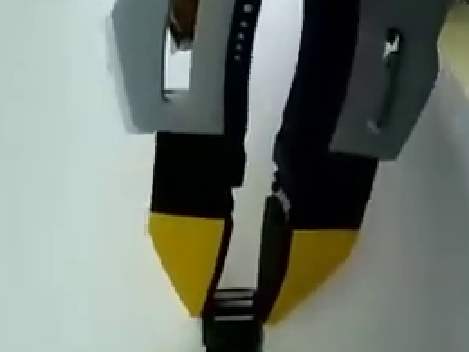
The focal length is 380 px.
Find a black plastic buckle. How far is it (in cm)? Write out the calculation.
Location: (233, 333)
Opposite edges: (204, 346), (262, 346)
Apparent size = 262 - 204 = 58 px
Actual size: about 1.9 cm
Depth = focal length * actual size / apparent size = 380 * 1.9 / 58 = 12.4 cm
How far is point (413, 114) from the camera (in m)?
0.085
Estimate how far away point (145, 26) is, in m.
0.074
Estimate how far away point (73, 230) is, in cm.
14.3
